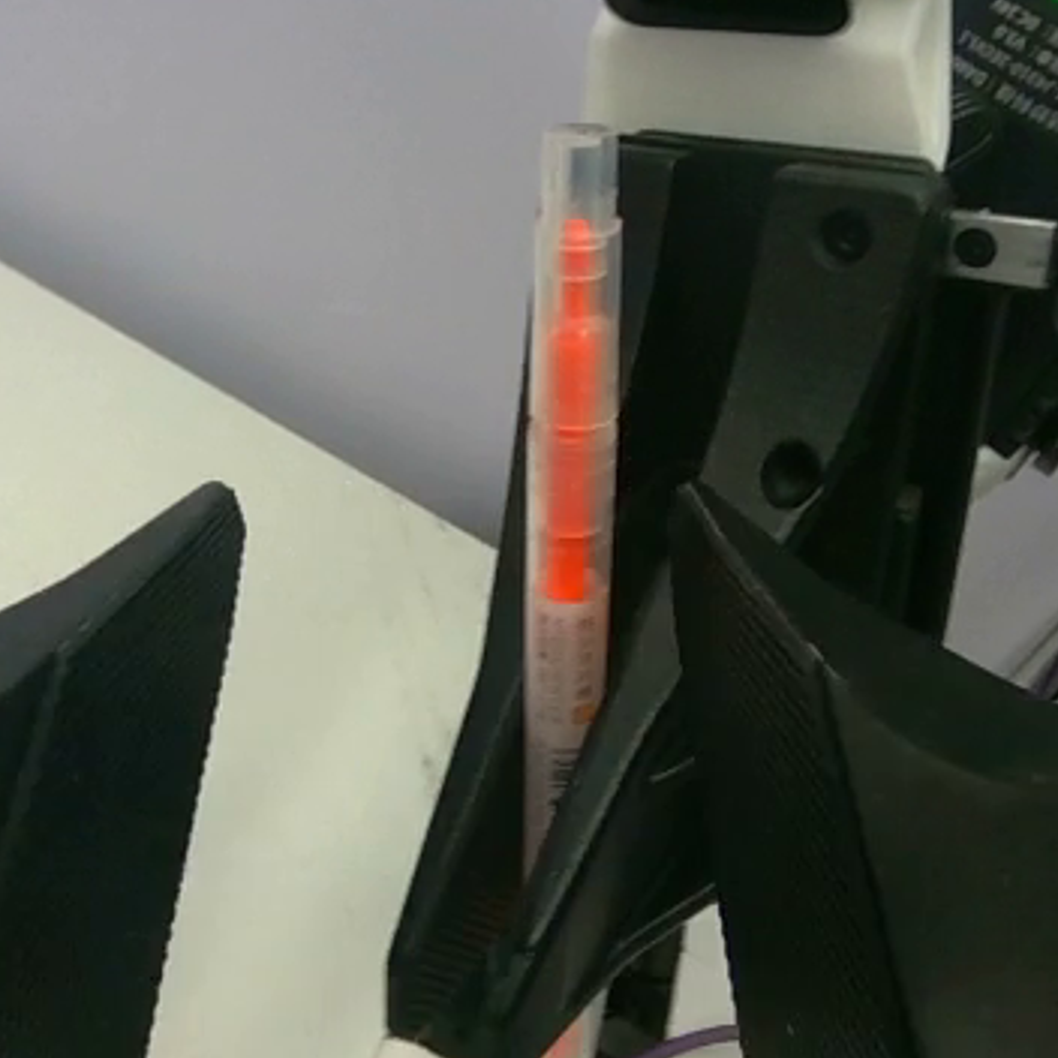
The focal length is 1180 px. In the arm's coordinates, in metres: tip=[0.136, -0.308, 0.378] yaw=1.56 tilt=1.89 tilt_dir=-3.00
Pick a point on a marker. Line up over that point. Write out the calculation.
Marker: pixel (569, 488)
Going straight down, the gripper lands: below the image
Gap right in the image ≈ 0.010 m
Gap up in the image ≈ 0.001 m
Image right, in the arm's axes = (cos(yaw), sin(yaw)) = (cos(1.56), sin(1.56)) = (0.011, 1.000)
Image up, in the arm's axes = (-sin(yaw), cos(yaw)) = (-1.000, 0.011)
Move = gap right × image right + gap up × image up = 0.010 × (0.011, 1.000) + 0.001 × (-1.000, 0.011) = (-0.001, 0.010) m
New position = tip + move = (0.136, -0.308) + (-0.001, 0.010) = (0.135, -0.298) m
Distance to move = √((-0.001)² + 0.010²) = 0.010 m
Lined up before moving (within 0.02 m)? 0.010 < 0.02, so yes
